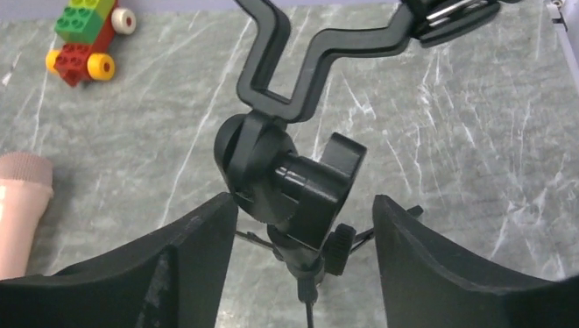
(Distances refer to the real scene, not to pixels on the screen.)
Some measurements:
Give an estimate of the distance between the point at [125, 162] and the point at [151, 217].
about 6.5 cm
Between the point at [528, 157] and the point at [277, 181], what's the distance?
about 31.9 cm
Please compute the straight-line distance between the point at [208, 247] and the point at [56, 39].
about 45.6 cm
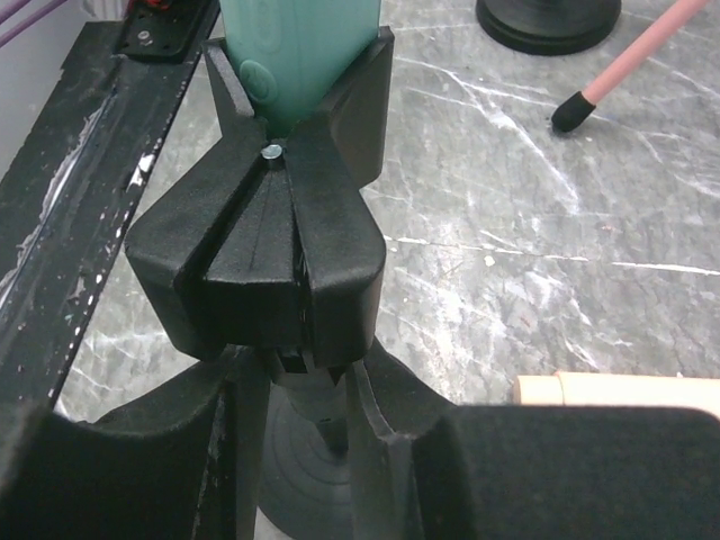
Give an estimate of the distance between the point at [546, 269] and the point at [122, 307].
about 27.9 cm
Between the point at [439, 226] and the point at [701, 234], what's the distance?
about 16.5 cm
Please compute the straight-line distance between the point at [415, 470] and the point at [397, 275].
about 27.4 cm
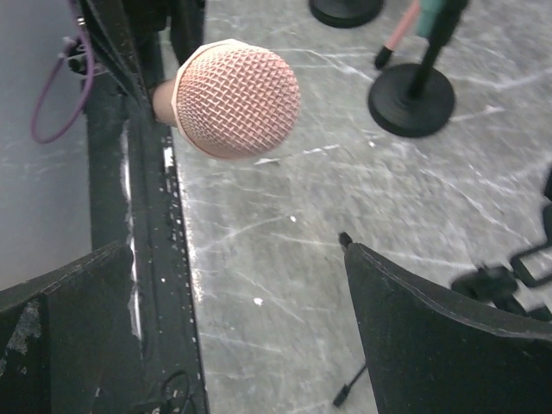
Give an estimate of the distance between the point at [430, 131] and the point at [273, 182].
about 20.8 cm
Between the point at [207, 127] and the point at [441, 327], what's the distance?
about 9.9 cm
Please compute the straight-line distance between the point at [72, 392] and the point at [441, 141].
about 48.7 cm
